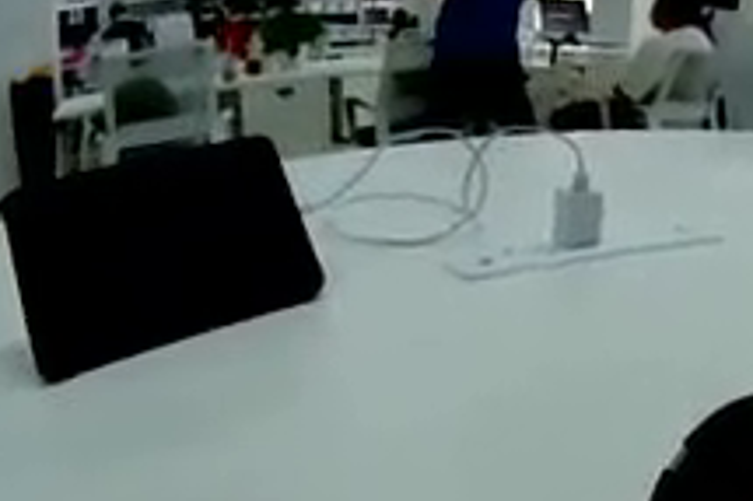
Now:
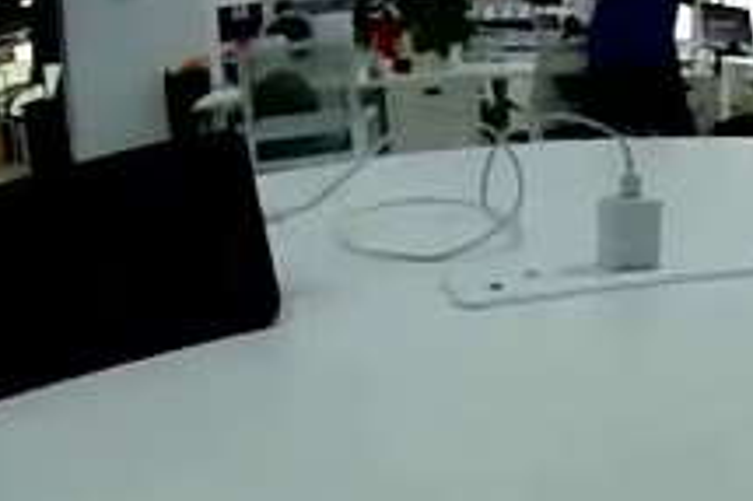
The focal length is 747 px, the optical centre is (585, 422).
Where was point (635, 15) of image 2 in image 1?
[481, 12]
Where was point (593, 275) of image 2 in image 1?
[554, 252]
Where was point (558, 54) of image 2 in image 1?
[400, 50]
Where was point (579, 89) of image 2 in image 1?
[421, 85]
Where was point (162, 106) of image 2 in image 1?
[8, 118]
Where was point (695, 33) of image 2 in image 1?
[533, 25]
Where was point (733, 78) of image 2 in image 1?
[563, 65]
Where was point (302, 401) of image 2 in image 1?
[386, 349]
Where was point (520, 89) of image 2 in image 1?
[363, 86]
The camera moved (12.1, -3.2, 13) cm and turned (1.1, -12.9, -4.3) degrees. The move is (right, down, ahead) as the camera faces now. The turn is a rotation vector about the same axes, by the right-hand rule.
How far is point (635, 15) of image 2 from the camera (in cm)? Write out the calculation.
Match in image 1: (481, 12)
Lens distortion: too large to triangulate
Depth ≈ 272.7 cm
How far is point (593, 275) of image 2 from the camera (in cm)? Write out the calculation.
Match in image 1: (554, 252)
Lens distortion: small
Without the rotation = (554, 252) rotated by (-1.1, 12.9, 4.3) degrees = (736, 269)
Disparity in x = 736 - 593 = 143 px
Pixels from centre = 736 - 585 = 151 px
Depth = (focal length · move right - pixels from centre · move ahead) / disparity = (747 · 12.1 - 151 · 13) / 143 = (9038.7 - 1963) / 143 = 7075.7 / 143 = 49.5 cm
